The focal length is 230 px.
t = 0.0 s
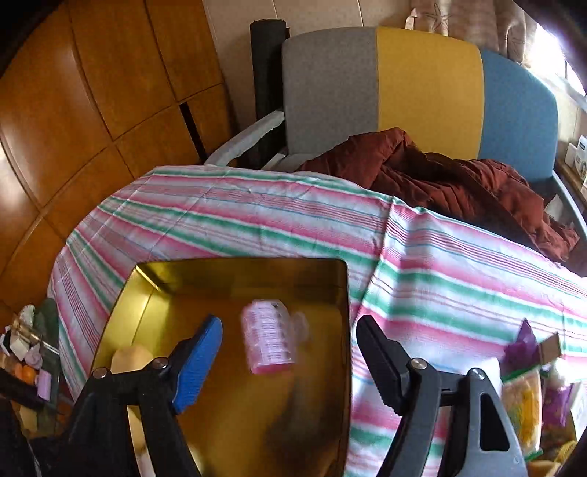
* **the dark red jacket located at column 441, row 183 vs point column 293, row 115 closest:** The dark red jacket located at column 441, row 183
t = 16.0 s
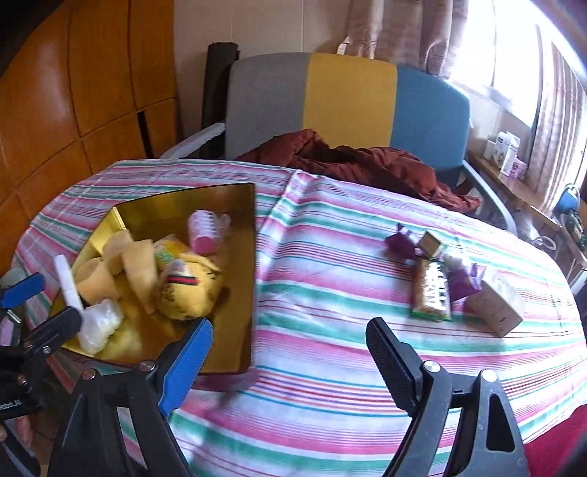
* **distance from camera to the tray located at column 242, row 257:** 0.29 metres
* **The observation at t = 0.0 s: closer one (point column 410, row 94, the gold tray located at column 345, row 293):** The gold tray located at column 345, row 293
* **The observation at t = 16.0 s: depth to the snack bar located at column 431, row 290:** 0.24 metres
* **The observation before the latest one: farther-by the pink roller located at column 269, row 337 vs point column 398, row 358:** 0.11 metres
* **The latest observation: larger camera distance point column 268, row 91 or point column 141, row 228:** Point column 268, row 91
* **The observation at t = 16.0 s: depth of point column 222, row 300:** 0.25 metres
